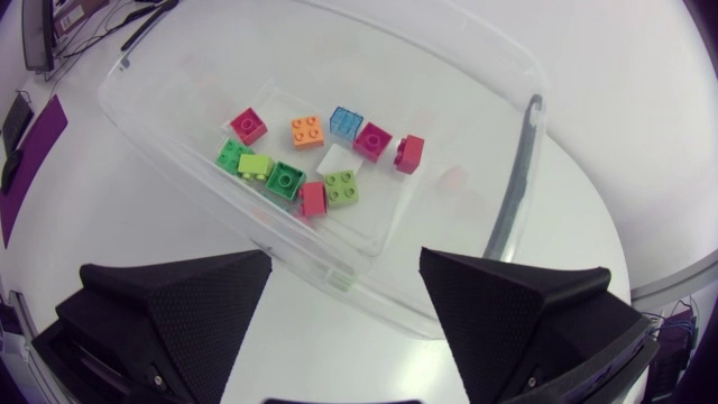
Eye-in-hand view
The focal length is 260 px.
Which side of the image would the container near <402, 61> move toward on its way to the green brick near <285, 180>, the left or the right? left
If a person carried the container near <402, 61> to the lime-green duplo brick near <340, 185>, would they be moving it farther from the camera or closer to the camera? closer
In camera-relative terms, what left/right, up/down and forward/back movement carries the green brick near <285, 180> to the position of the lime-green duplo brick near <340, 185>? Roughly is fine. right: 2 in, down: 0 in, forward: 0 in
